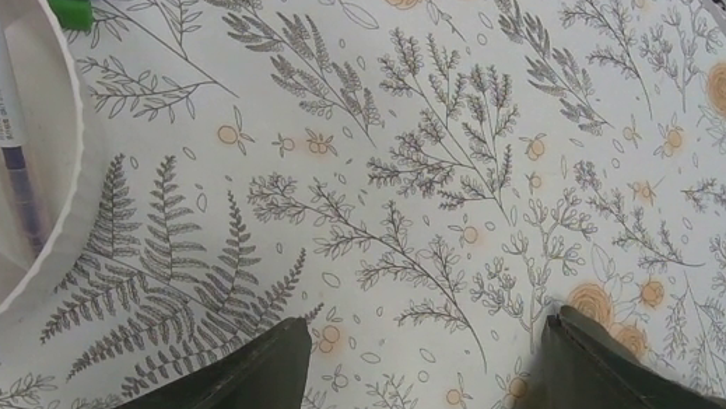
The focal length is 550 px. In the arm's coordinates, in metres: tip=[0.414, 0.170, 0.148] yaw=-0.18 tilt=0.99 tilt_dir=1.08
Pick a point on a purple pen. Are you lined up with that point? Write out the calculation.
Purple pen: pixel (2, 109)
Spot straight below the gripper: (313, 308)
Offset right in the picture ≈ -0.109 m
Offset up in the picture ≈ 0.062 m
Picture right, in the arm's axes = (cos(yaw), sin(yaw)) = (cos(-0.18), sin(-0.18)) = (0.984, -0.179)
Picture up, in the arm's axes = (-sin(yaw), cos(yaw)) = (0.179, 0.984)
Move = offset right * picture right + offset up * picture up = -0.109 * (0.984, -0.179) + 0.062 * (0.179, 0.984) = (-0.096, 0.081) m
Target = tip + move = (0.414, 0.170) + (-0.096, 0.081) = (0.318, 0.251) m
Distance to move = sqrt((-0.096)^2 + 0.081^2) = 0.126 m
Lined up (within 0.02 m)? 0.126 >= 0.02, so no
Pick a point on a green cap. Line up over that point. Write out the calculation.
Green cap: pixel (73, 11)
Spot straight below the gripper: (313, 308)
Offset right in the picture ≈ -0.103 m
Offset up in the picture ≈ 0.123 m
Picture right, in the arm's axes = (cos(yaw), sin(yaw)) = (cos(-0.18), sin(-0.18)) = (0.984, -0.179)
Picture up, in the arm's axes = (-sin(yaw), cos(yaw)) = (0.179, 0.984)
Move = offset right * picture right + offset up * picture up = -0.103 * (0.984, -0.179) + 0.123 * (0.179, 0.984) = (-0.079, 0.139) m
Target = tip + move = (0.414, 0.170) + (-0.079, 0.139) = (0.335, 0.309) m
Distance to move = sqrt((-0.079)^2 + 0.139^2) = 0.160 m
Lined up before the move (within 0.02 m)? 0.160 >= 0.02, so no
